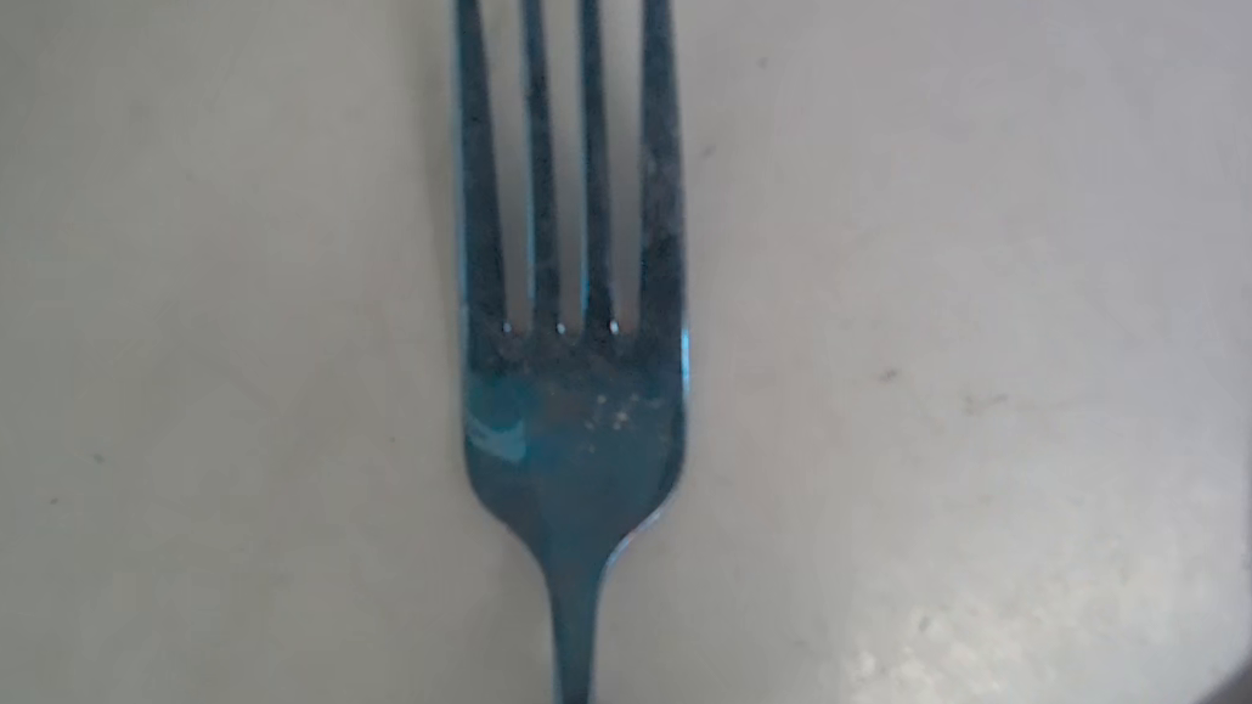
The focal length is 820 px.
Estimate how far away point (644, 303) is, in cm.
8.1
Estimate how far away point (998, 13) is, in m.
0.072
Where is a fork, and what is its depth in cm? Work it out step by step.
Location: (570, 398)
Endpoints: (468, 475), (679, 468)
Apparent span = √((679 − 468)² + (475 − 468)²) = 211 px
Real span ≈ 2.2 cm
Distance = focal length × real span ÷ apparent span = 820 × 2.2 ÷ 211 = 8.5 cm
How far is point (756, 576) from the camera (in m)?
0.085
